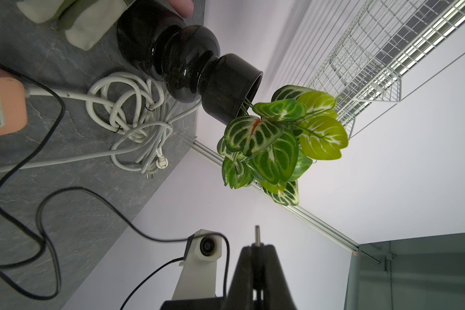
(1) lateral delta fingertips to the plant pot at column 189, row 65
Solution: Left: 8.0 cm.
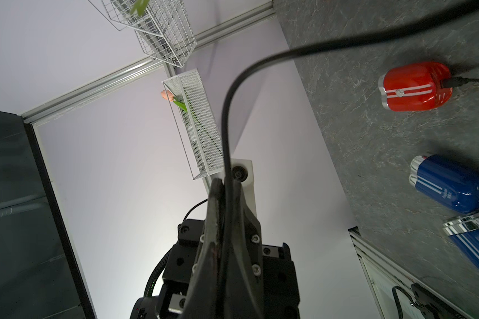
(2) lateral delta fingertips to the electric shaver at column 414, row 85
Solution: Right: 23.4 cm.
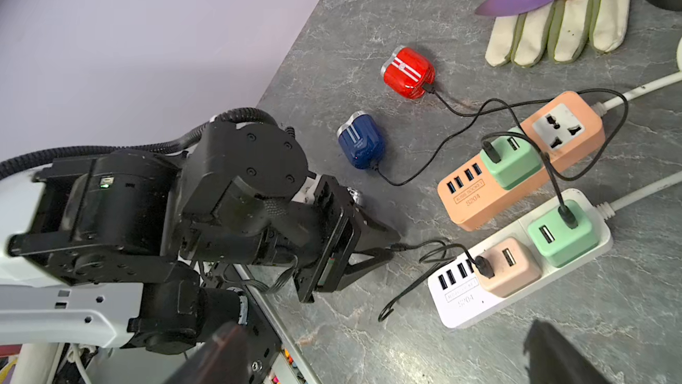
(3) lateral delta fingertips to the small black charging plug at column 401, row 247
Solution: Right: 2.0 cm.
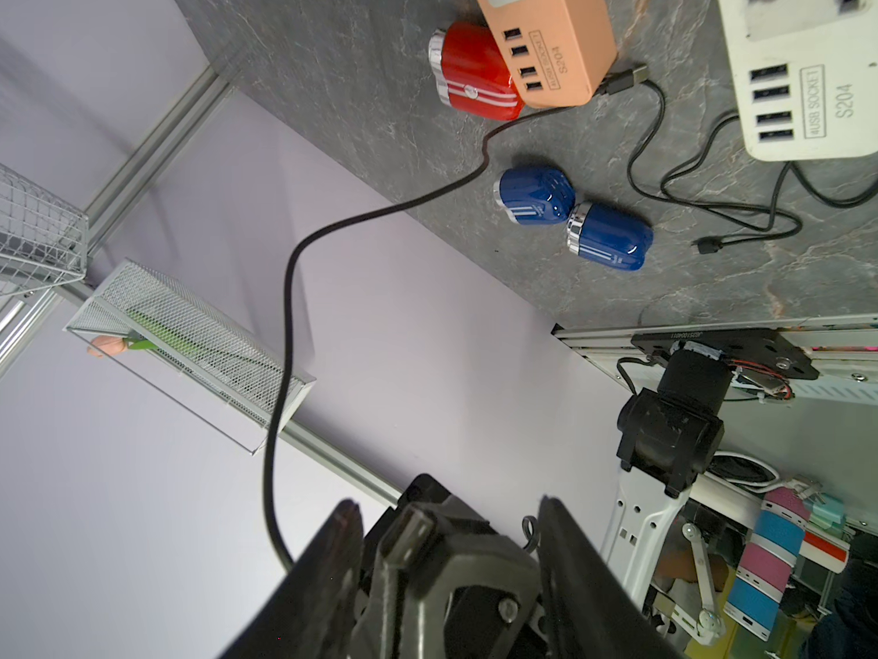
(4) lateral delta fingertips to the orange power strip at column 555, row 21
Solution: Right: 5.2 cm.
